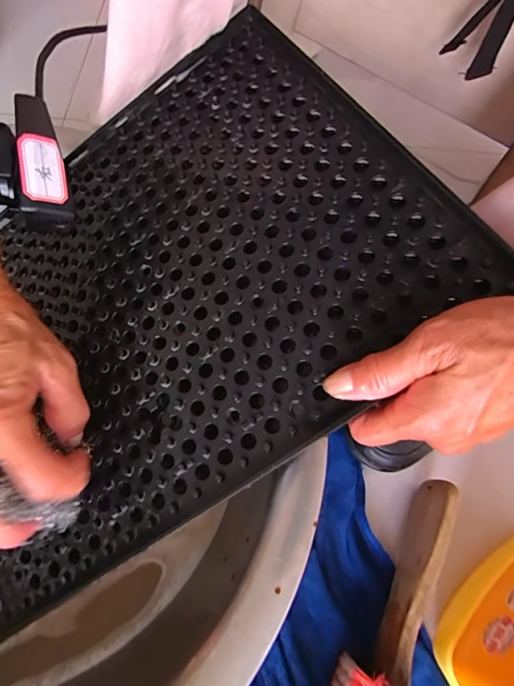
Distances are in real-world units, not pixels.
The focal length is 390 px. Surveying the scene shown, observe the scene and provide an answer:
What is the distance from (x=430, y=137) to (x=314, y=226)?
1.275 feet

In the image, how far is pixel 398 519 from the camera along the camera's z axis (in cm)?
33.7

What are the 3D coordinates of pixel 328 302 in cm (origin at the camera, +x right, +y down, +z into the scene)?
(3.8, -2.3, 22.4)

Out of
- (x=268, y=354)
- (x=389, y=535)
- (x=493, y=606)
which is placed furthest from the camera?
(x=389, y=535)

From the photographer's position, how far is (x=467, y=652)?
0.25m

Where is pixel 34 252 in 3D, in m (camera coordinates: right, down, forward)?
(-0.168, -0.068, 0.272)

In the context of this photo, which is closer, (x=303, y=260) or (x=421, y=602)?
(x=303, y=260)

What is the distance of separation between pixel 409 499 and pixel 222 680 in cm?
21.4

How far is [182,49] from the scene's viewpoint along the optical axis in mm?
258

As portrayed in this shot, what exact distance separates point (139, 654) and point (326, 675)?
136 millimetres

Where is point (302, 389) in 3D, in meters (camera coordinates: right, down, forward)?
(0.023, 0.026, 0.217)

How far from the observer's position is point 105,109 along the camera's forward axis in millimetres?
261

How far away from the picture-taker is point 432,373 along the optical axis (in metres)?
0.18

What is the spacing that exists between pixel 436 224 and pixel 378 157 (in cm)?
5.2

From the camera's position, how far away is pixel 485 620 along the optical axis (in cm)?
26.1

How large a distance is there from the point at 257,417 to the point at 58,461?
10.6 cm

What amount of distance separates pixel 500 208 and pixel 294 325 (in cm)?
13.5

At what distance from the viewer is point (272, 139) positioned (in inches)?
9.88

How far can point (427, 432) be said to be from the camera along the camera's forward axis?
18.4 centimetres

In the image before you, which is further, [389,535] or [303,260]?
[389,535]

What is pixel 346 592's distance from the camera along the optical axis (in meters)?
0.30

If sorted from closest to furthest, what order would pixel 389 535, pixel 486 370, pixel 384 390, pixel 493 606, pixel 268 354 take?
pixel 486 370 < pixel 384 390 < pixel 268 354 < pixel 493 606 < pixel 389 535
